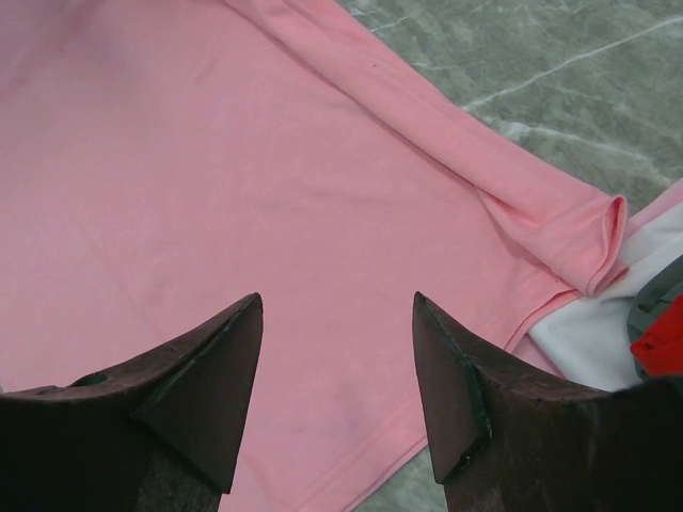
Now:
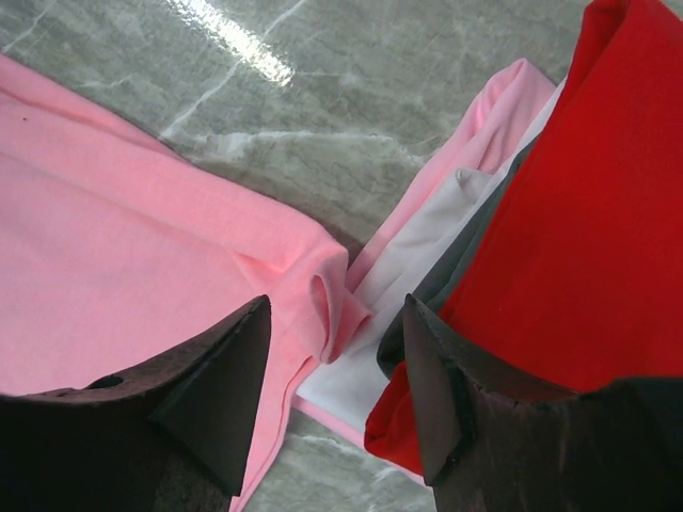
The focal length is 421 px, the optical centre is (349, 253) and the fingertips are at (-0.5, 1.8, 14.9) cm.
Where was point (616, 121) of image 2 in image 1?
out of view
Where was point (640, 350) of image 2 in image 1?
out of view
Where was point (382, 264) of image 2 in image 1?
[637, 239]
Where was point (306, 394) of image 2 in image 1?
[542, 331]
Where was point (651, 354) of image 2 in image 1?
out of view
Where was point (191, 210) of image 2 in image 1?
[478, 156]
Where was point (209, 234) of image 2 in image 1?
[486, 178]
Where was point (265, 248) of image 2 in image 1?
[533, 200]
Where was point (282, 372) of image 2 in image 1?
[523, 305]
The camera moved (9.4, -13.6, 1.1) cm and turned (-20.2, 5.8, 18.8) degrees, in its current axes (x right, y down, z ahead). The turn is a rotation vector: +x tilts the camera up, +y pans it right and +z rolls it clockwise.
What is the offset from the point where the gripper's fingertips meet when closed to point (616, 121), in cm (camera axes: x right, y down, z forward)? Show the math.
Same point in image 1: out of view, so can't triangulate
Depth ≈ 14.5 cm
Right of the camera = (x − centre x) × depth ÷ focal length = (616 − 349) × 14.5 ÷ 421 = 9.2 cm
Down from the camera = (y − centre y) × depth ÷ focal length = (121 − 253) × 14.5 ÷ 421 = -4.5 cm
From the fingertips = (right, down, depth) − fingertips = (9.2, -4.5, 14.5) − (-0.5, 1.8, 14.9) = (9.7, -6.3, -0.4) cm
Between the fingers? no
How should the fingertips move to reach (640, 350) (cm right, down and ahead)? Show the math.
Same point in image 1: out of view, so can't triangulate
Depth ≈ 16.3 cm
Right of the camera = (x − centre x) × depth ÷ focal length = (640 − 349) × 16.3 ÷ 421 = 11.3 cm
Down from the camera = (y − centre y) × depth ÷ focal length = (350 − 253) × 16.3 ÷ 421 = 3.8 cm
From the fingertips = (right, down, depth) − fingertips = (11.3, 3.8, 16.3) − (-0.5, 1.8, 14.9) = (11.8, 2.0, 1.4) cm
Between the fingers? no
